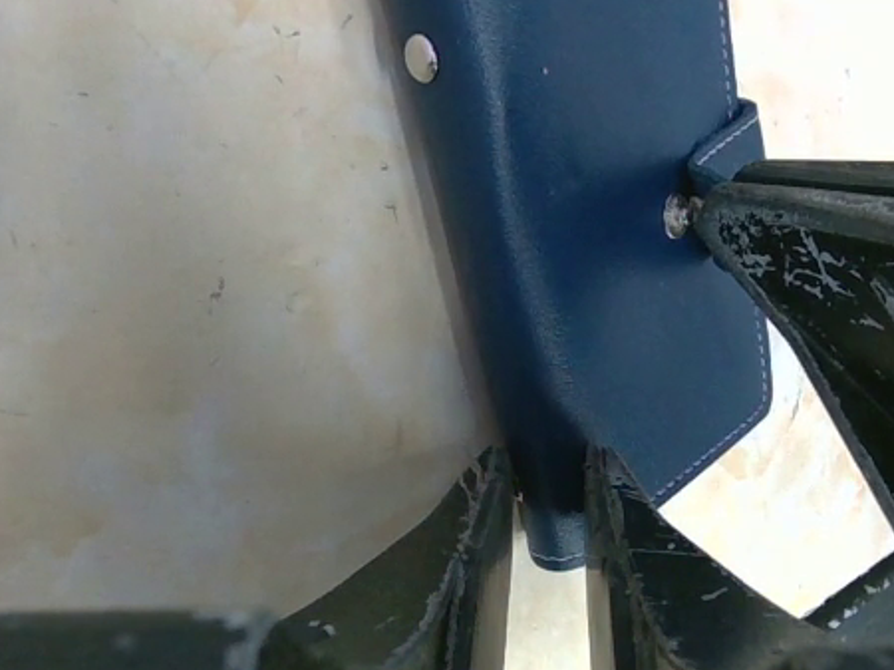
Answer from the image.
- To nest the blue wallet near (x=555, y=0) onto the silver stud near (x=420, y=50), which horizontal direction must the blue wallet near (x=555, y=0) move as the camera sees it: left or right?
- left
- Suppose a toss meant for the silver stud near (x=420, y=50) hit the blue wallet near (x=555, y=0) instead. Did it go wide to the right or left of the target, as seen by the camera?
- right
